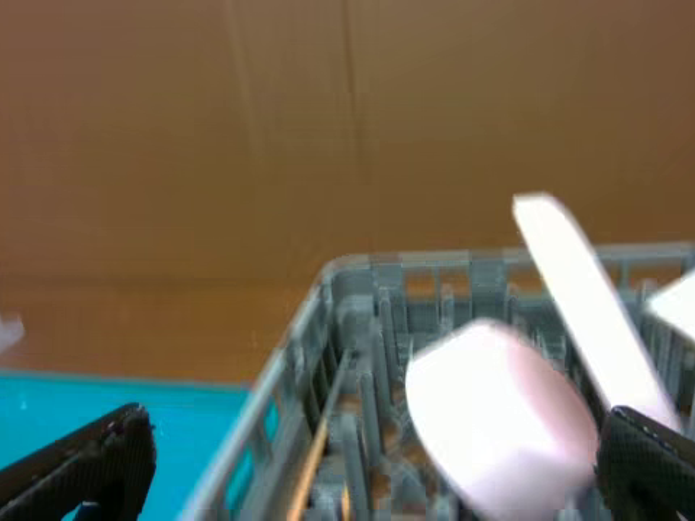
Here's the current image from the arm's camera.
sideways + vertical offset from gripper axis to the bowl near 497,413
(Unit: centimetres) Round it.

right: 6, then down: 9

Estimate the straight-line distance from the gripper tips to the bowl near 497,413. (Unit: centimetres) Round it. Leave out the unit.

15

